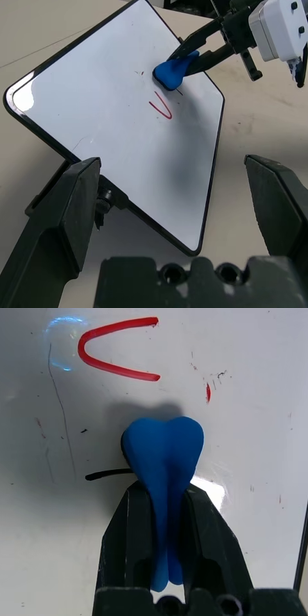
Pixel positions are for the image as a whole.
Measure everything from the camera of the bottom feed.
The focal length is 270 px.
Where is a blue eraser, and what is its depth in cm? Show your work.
Location: (163, 455)
Edges: (161, 420), (167, 582)
Size in the image = sqrt((167 - 161)**2 + (582 - 420)**2) = 162 px
Actual size ~ 6.8 cm
Distance from the camera = focal length * actual size / size in the image = 270 * 6.8 / 162 = 11.3 cm
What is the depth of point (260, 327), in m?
0.12
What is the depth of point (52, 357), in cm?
11.3
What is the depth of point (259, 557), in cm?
16.1
